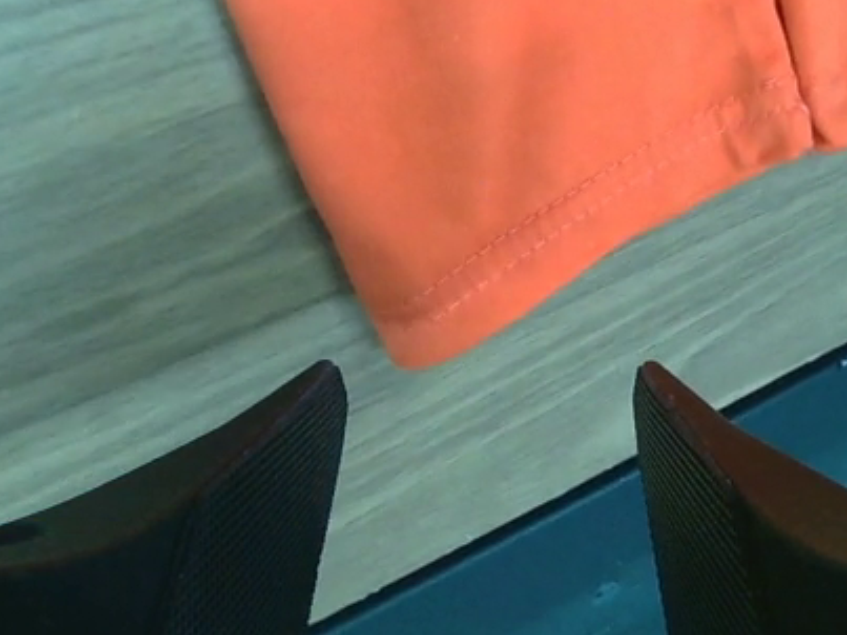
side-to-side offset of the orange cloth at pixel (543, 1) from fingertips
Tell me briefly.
1.1 centimeters right or so.
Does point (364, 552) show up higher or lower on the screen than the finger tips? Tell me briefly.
Point (364, 552) is lower in the shot.
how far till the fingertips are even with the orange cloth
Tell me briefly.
Estimated 6.9 centimeters.
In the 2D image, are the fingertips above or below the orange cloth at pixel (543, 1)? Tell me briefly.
In the 2D image, the fingertips are below the orange cloth at pixel (543, 1).
